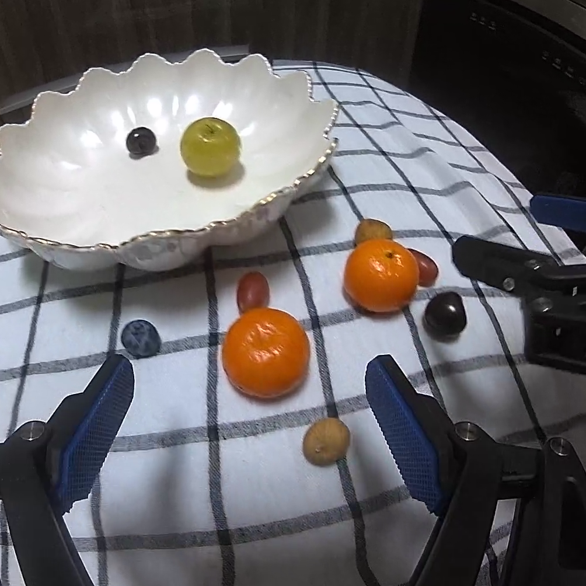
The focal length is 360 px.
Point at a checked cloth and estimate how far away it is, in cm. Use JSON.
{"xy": [206, 519], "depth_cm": 13.8}
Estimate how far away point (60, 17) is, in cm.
52.2
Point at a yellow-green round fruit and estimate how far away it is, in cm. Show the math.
Position in the image: (209, 147)
Edge pixels: (180, 147), (240, 147)
Span in the image = 240 - 180 = 60 px
True span ~ 4.6 cm
Depth = focal length * true span / span in the image = 360 * 4.6 / 60 = 27.6 cm
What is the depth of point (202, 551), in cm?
12.8
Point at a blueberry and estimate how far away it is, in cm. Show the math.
Position in the image: (138, 337)
Edge pixels: (136, 320), (144, 357)
Span in the image = sqrt((144 - 136)**2 + (357 - 320)**2) = 38 px
True span ~ 2.2 cm
Depth = focal length * true span / span in the image = 360 * 2.2 / 38 = 20.8 cm
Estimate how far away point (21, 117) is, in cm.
65.8
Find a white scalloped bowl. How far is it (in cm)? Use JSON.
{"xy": [66, 192], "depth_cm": 28.4}
